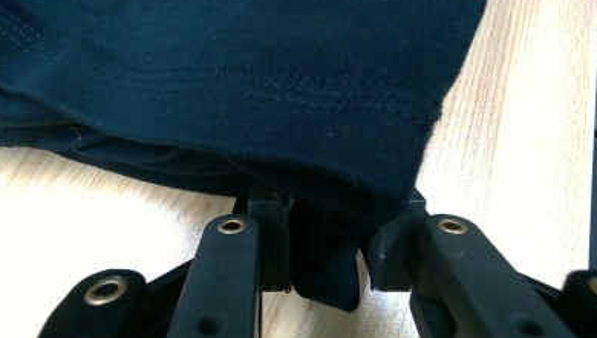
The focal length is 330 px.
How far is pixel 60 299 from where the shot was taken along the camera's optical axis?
0.328 feet

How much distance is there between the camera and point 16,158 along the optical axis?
120 millimetres

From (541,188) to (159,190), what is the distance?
0.129 m

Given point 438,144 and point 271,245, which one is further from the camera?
point 438,144

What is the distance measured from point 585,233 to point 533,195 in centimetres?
1.9

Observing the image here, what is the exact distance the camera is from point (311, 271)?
0.085 m

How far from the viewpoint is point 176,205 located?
0.335 feet

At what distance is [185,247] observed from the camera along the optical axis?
10.6 centimetres

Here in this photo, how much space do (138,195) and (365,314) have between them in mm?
81

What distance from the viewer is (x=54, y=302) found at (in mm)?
99

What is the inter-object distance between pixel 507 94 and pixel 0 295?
7.50 inches

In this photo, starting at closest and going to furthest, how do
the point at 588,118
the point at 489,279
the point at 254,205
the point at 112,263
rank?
the point at 489,279 → the point at 254,205 → the point at 112,263 → the point at 588,118

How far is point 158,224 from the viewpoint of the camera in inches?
4.31

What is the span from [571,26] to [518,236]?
107mm

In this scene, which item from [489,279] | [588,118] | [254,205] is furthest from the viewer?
[588,118]

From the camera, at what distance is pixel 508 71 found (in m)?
0.137

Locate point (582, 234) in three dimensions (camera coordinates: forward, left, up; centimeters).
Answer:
(10.8, -9.3, -2.2)

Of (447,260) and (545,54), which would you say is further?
(545,54)

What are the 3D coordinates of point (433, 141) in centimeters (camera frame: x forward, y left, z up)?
(12.3, -5.0, 1.0)

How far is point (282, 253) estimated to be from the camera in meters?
0.081

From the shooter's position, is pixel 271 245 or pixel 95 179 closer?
pixel 271 245

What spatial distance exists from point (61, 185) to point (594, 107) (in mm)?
203

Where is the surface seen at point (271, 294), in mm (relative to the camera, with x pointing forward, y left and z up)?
(88, 7, -33)
